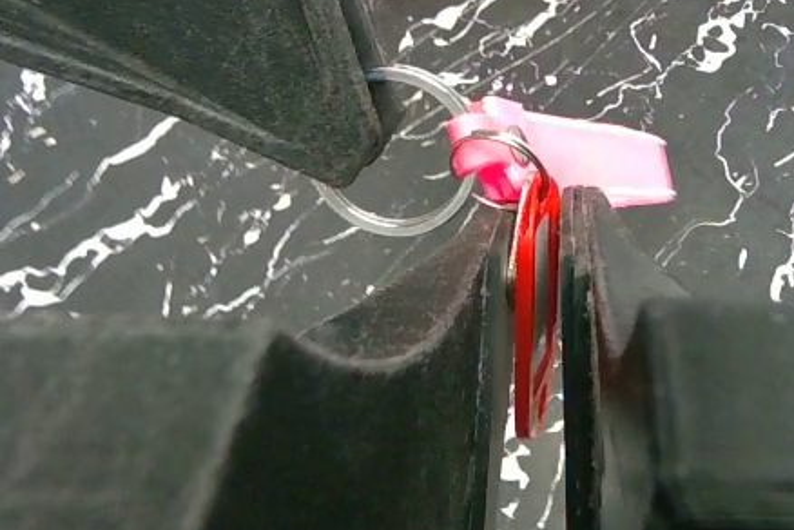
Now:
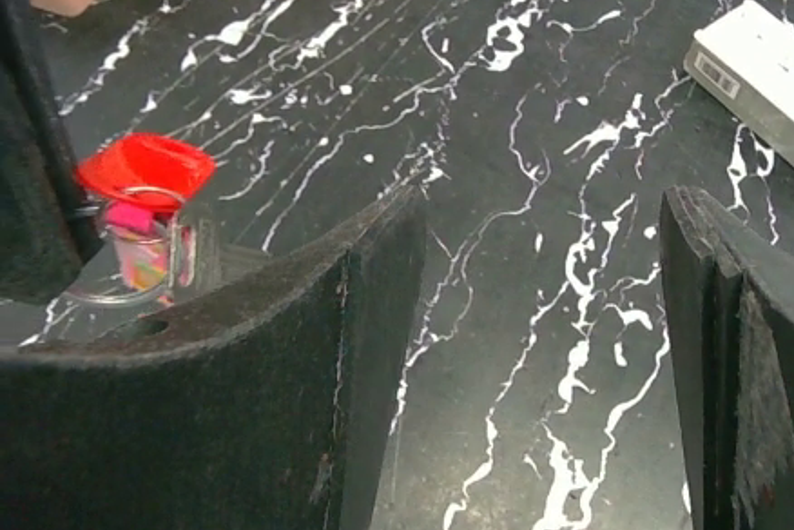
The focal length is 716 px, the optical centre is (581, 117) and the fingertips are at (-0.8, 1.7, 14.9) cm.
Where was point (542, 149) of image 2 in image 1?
[751, 159]
